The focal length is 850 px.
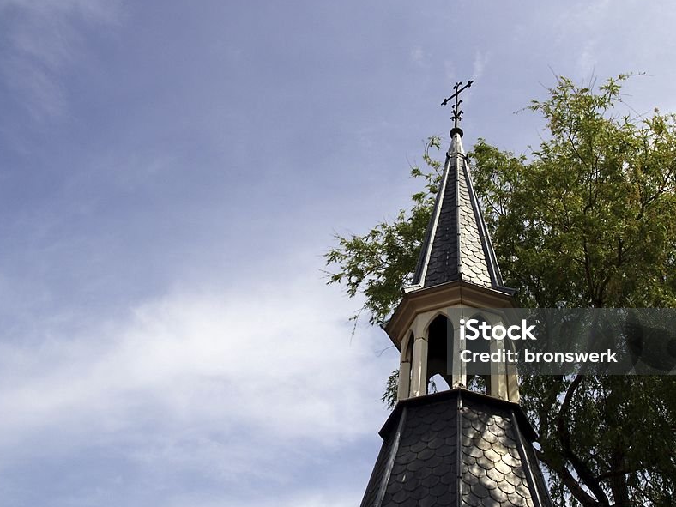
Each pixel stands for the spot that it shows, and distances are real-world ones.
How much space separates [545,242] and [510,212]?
4.01 ft

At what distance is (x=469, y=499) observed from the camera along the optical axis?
28.6 ft

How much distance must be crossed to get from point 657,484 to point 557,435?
5.55ft

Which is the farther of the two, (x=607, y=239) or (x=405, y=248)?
(x=405, y=248)

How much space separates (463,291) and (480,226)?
1.85 metres

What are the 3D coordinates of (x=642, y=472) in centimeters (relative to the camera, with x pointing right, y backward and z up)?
(459, -1273, -329)

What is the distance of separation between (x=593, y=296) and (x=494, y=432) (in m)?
4.83

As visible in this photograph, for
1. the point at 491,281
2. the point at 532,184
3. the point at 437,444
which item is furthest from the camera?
the point at 532,184

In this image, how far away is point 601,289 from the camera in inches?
541

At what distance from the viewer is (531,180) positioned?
15.6 meters

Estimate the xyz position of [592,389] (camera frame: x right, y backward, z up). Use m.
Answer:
(4.06, -13.51, -2.18)

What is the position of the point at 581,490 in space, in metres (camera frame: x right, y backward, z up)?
(3.90, -13.58, -3.79)

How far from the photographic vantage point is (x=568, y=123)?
15.9 m

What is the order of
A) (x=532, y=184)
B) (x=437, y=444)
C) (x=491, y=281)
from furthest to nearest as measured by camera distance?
(x=532, y=184), (x=491, y=281), (x=437, y=444)

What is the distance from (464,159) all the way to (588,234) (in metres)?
2.54

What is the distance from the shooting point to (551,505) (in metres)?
9.57

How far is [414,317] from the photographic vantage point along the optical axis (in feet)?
38.4

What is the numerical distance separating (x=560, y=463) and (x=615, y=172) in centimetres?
529

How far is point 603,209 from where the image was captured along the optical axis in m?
13.7

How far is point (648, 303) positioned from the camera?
13070 millimetres

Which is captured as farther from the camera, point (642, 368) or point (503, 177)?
point (503, 177)

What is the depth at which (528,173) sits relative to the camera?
15875mm
